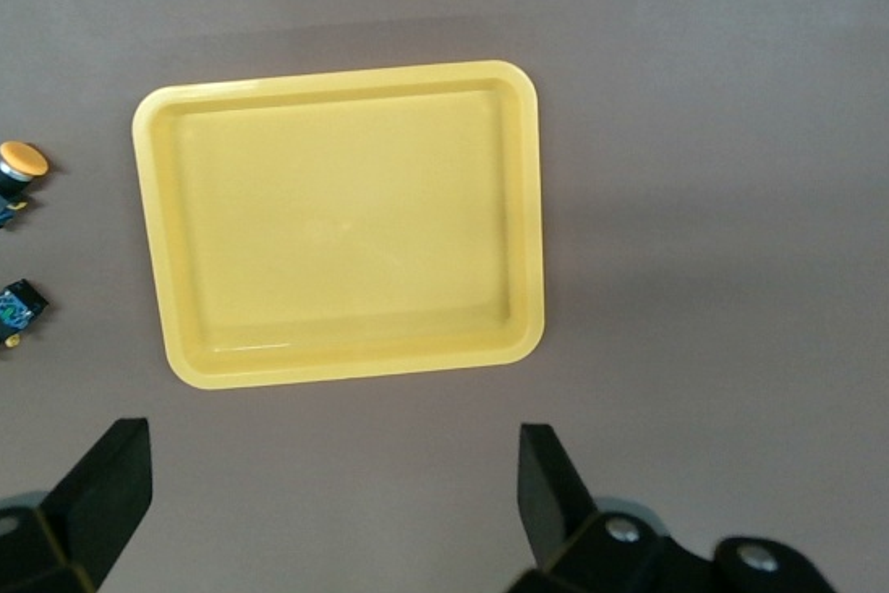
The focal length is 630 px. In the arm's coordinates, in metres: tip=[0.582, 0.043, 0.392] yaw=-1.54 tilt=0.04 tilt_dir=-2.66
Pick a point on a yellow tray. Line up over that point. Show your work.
Yellow tray: pixel (344, 221)
Spot straight below the gripper: (358, 207)
Gap right in the picture ≈ -0.012 m
Gap up in the picture ≈ -0.013 m
Picture right, in the arm's axes = (cos(yaw), sin(yaw)) = (cos(-1.54), sin(-1.54)) = (0.031, -1.000)
Picture up, in the arm's axes = (-sin(yaw), cos(yaw)) = (1.000, 0.031)
Move = gap right × picture right + gap up × picture up = -0.012 × (0.031, -1.000) + (-0.013) × (1.000, 0.031) = (-0.013, 0.012) m
New position = tip + move = (0.582, 0.043) + (-0.013, 0.012) = (0.569, 0.055) m
Length of the move = √((-0.013)² + 0.012²) = 0.018 m
Lined up to begin with (within 0.02 m)? 0.018 < 0.02, so yes
